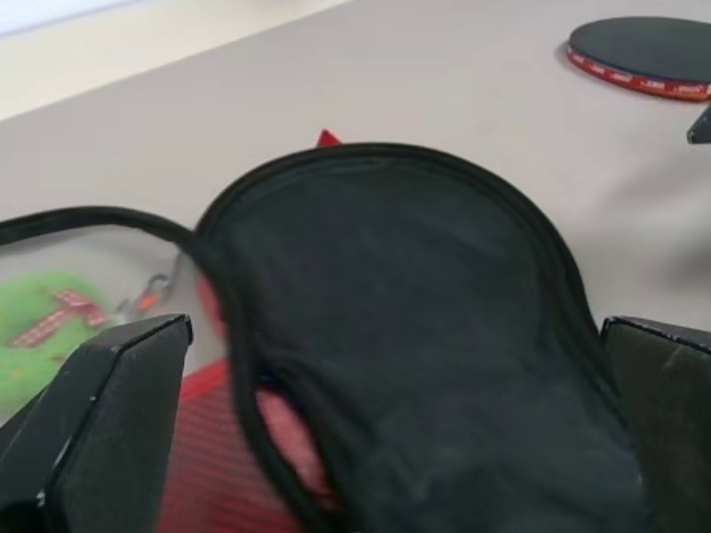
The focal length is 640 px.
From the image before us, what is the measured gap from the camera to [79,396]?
0.225 feet

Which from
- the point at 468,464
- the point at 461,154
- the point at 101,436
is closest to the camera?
the point at 101,436

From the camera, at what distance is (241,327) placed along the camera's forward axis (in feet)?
0.832

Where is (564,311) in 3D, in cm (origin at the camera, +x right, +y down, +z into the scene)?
(8.8, 1.9, 26.5)

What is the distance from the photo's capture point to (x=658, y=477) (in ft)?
0.281

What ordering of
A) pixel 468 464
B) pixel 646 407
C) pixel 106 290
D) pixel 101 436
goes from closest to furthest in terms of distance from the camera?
pixel 101 436
pixel 646 407
pixel 468 464
pixel 106 290

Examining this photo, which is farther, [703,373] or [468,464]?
[468,464]

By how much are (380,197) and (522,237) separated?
0.078m

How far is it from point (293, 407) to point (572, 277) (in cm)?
13.8

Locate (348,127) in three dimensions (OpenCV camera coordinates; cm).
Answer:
(-0.5, -9.2, 41.9)

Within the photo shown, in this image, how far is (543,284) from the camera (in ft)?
0.913

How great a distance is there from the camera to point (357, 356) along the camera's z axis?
0.249m

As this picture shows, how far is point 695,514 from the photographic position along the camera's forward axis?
7.7 cm

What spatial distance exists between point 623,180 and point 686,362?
12.14 inches

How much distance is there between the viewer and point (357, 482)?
20.2cm

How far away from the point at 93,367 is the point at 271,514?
0.139m

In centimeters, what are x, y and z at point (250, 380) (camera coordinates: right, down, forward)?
(-3.9, 4.2, 23.3)

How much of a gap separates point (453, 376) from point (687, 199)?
0.646ft

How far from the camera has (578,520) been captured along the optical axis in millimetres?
193

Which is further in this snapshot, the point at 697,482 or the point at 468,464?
the point at 468,464

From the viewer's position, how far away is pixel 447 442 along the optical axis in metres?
0.215

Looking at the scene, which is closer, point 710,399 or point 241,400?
point 710,399

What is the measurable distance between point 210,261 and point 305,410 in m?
0.095
